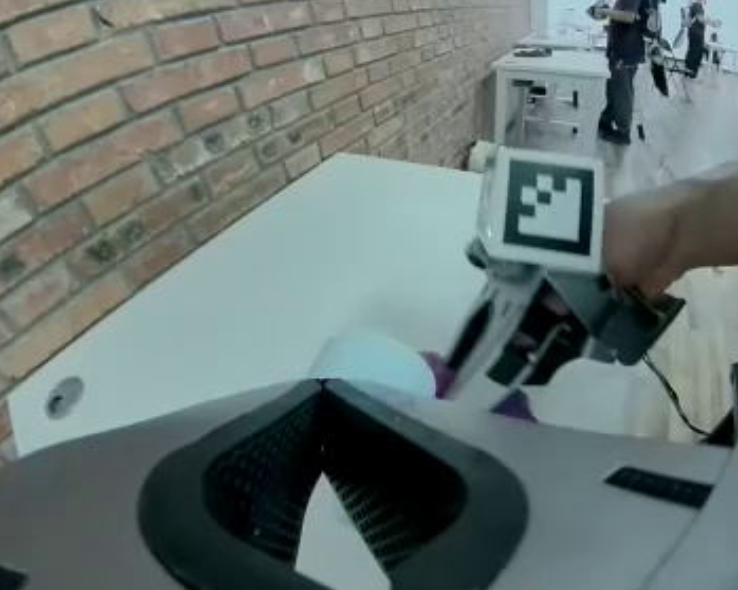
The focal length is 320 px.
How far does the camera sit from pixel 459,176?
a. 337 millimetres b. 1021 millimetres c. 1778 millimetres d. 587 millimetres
d

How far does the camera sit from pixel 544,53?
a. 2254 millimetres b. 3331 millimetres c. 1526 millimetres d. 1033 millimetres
c

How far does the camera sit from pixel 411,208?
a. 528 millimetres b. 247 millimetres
a

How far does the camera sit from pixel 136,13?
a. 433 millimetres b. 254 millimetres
b

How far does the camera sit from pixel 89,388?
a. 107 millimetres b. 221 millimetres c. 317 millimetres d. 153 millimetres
c

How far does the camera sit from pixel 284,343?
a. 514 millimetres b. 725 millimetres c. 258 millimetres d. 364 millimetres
d

